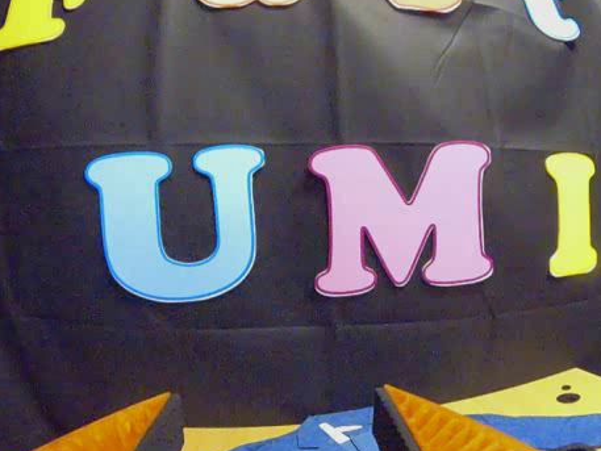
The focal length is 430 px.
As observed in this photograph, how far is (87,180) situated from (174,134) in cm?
22.4

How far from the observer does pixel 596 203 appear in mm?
917

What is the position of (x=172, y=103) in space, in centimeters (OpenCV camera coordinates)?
(-26.7, -29.4, 82.2)

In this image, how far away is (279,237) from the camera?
860 millimetres

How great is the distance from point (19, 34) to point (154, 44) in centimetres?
38.7

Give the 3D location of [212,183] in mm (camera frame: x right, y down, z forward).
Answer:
(-180, -98, 841)

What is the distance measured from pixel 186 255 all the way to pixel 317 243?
275mm

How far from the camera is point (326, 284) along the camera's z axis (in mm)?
870

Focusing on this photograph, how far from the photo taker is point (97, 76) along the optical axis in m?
0.803

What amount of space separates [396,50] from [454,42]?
0.517 ft

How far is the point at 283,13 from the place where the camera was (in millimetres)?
824

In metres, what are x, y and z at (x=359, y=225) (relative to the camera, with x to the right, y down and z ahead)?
(0.123, 0.001, 0.864)

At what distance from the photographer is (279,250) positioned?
86.2 centimetres

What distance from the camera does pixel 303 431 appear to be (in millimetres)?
831

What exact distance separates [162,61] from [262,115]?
265 mm

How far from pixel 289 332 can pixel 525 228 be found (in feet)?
2.010

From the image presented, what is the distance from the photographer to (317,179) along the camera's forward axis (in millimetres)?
858

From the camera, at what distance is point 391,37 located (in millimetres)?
847
